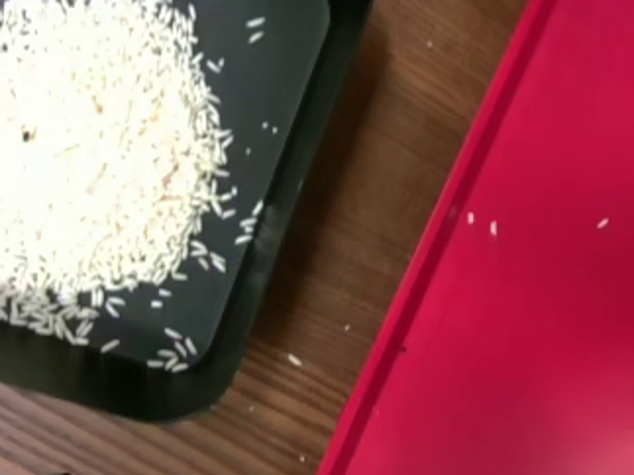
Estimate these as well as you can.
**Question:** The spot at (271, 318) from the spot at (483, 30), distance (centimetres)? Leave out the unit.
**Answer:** 15.2

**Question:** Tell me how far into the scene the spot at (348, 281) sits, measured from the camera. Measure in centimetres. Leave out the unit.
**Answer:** 26.7

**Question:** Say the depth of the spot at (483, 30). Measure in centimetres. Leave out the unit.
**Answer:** 27.3

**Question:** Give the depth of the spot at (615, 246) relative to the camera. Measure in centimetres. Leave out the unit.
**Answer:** 27.9

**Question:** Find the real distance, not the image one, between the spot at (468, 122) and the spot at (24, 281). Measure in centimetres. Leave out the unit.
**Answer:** 18.6

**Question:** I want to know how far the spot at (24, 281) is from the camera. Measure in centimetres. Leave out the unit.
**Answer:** 24.8

